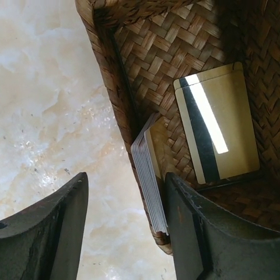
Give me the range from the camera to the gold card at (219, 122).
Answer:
approximately 0.200 metres
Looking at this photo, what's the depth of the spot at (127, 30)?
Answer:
approximately 0.186 metres
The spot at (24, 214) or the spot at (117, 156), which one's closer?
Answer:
the spot at (24, 214)
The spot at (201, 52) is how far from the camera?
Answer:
approximately 0.190 metres
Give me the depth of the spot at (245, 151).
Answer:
approximately 0.204 metres
